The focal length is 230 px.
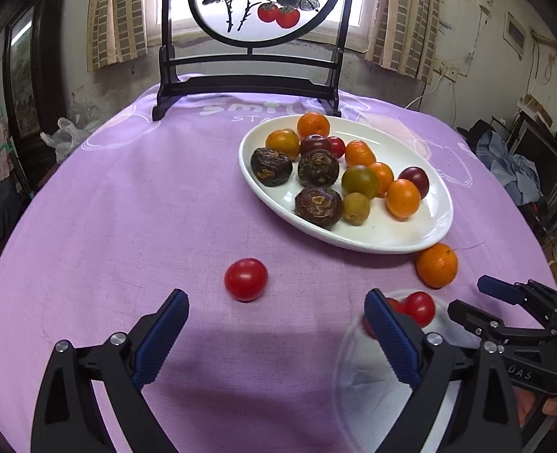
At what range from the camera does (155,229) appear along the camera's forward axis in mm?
184

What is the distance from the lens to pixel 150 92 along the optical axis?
1.470 ft

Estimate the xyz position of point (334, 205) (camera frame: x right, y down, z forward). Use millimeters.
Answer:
(47, -18, 184)

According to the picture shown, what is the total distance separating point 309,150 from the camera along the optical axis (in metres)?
0.237

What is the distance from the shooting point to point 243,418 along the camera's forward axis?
100mm

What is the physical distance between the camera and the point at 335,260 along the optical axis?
18.4 cm

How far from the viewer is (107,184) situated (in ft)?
0.698

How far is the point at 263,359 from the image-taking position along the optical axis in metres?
0.129

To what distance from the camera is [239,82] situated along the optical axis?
385mm

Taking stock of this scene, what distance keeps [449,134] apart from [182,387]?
0.722 m

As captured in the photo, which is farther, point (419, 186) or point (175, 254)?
point (419, 186)

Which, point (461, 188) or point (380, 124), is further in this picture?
point (380, 124)

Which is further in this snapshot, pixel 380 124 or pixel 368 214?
pixel 380 124

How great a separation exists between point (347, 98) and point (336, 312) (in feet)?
1.703

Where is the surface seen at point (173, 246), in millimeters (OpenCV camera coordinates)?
(-88, 16, 176)

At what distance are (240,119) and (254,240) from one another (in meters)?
0.235

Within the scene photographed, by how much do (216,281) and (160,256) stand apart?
0.175 feet
